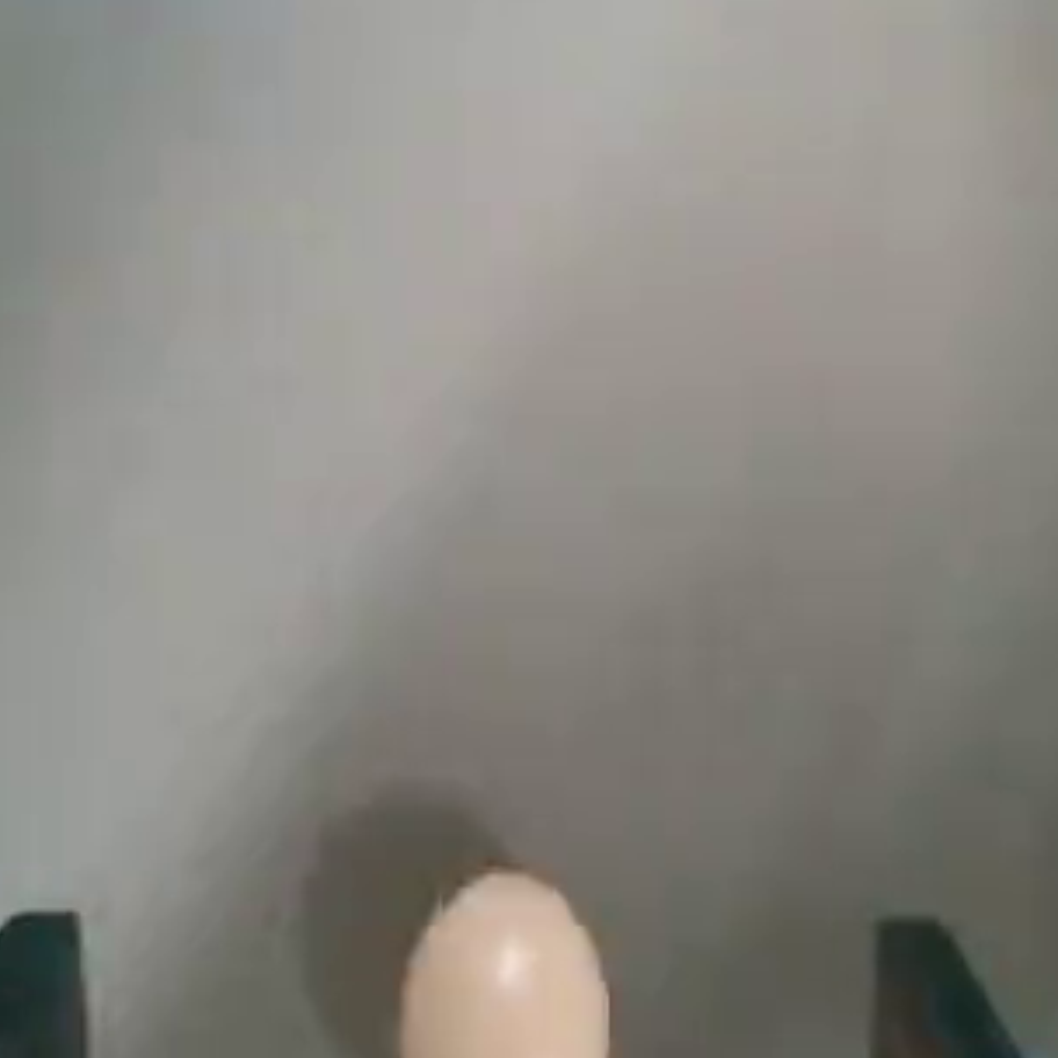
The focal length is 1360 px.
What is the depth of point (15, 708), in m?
0.27
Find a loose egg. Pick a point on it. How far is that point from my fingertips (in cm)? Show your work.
Where the fingertips would meet: pixel (487, 937), depth ~ 15.6 cm
Loose egg: pixel (502, 1031), depth ~ 24.9 cm
Forward = object depth - fingertip depth = 24.9 - 15.6 = 9.3 cm
Right of the fingertips ~ -0.2 cm
Down from the fingertips ~ 4.8 cm
Distance = sqrt(forward**2 + right**2 + down**2) = sqrt(9.3**2 + (-0.2)**2 + 4.8**2) = 10.5 cm
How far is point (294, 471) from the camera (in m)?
0.29
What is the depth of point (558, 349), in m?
0.30
